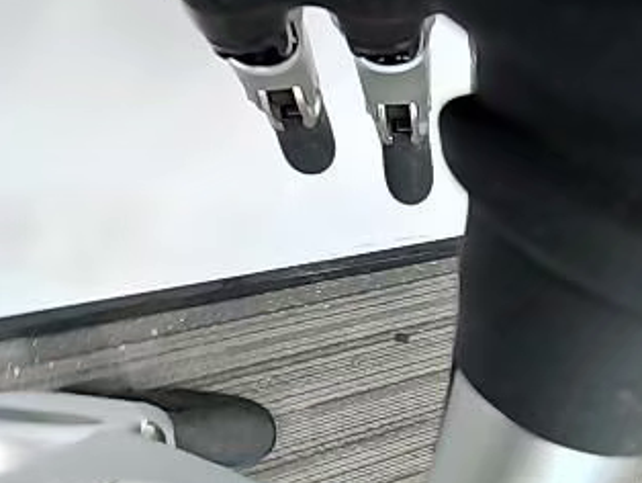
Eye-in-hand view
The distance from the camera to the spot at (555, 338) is 7 centimetres.
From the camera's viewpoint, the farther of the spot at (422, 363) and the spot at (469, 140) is the spot at (422, 363).
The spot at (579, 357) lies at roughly 7 centimetres from the camera.
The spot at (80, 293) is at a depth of 52 centimetres.
